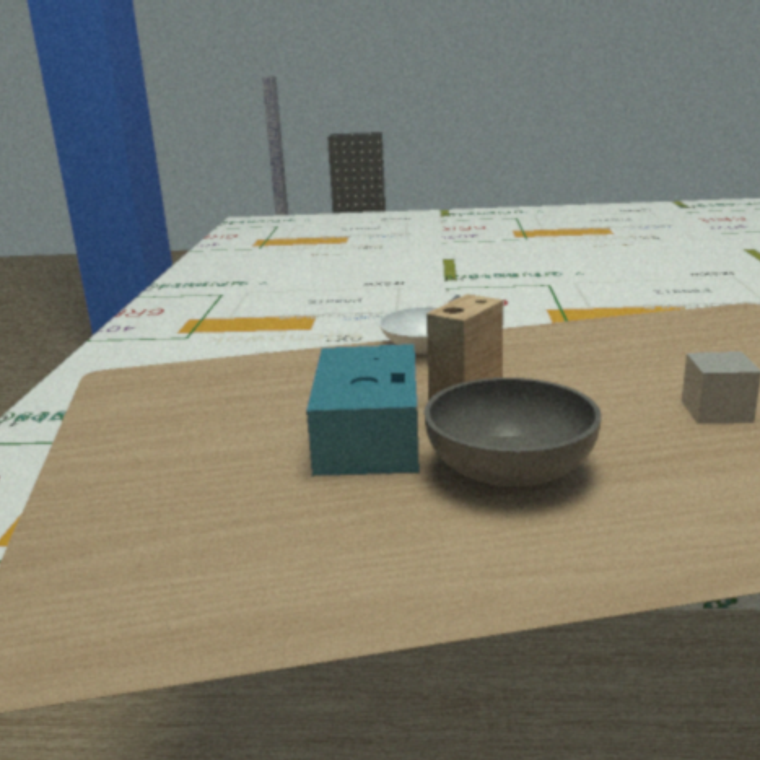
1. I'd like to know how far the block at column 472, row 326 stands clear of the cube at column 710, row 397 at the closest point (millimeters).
roughly 143 mm
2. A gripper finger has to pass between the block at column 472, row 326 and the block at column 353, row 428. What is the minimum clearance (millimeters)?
roughly 10 mm
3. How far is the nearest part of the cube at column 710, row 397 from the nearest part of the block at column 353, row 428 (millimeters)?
roughly 210 mm
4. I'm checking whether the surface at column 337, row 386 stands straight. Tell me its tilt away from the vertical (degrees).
roughly 90°
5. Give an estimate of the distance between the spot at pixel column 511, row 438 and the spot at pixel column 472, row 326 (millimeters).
roughly 97 mm
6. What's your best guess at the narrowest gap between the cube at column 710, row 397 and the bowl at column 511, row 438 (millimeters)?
roughly 100 mm
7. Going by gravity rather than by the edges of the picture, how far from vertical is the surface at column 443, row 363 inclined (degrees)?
roughly 0°
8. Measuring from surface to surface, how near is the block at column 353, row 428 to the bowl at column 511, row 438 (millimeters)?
roughly 4 mm
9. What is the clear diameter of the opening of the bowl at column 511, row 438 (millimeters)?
roughly 109 mm
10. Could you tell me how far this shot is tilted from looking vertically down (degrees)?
roughly 67°
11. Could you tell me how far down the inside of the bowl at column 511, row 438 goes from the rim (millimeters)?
roughly 36 mm
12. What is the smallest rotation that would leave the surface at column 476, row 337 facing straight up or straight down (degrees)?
roughly 90°
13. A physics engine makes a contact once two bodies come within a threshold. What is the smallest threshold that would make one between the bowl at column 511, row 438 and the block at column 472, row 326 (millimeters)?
roughly 37 mm
